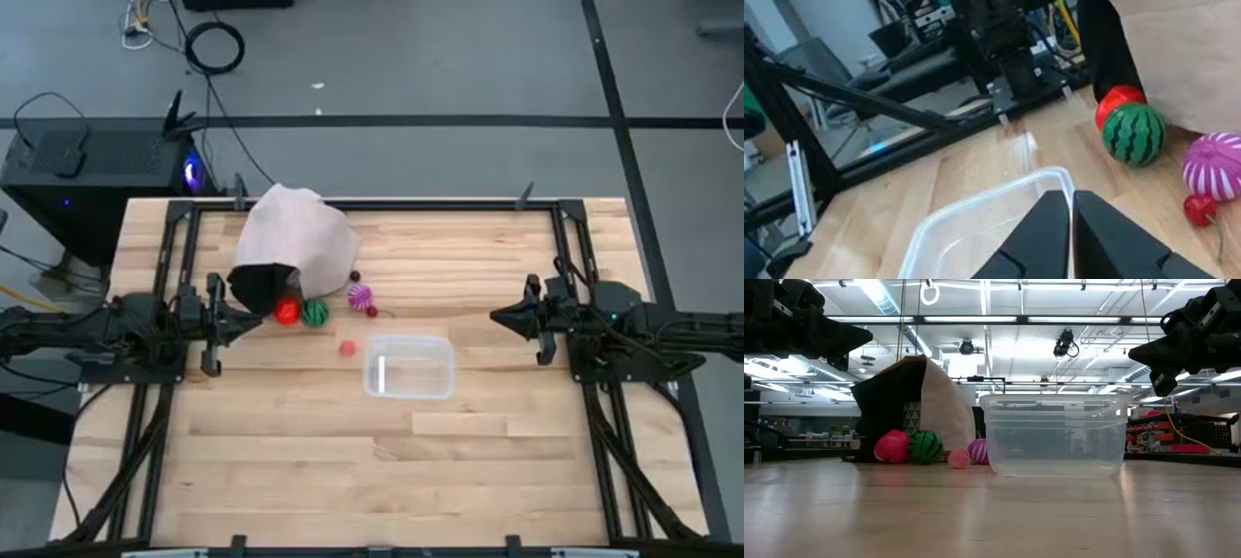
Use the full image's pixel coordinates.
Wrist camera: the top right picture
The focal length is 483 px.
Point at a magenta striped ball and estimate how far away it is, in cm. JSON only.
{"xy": [1219, 165], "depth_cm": 36.3}
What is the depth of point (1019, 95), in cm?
76.8
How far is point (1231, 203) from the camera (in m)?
0.373
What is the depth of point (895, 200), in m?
0.657
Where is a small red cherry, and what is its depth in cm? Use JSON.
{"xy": [1197, 208], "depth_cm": 36.0}
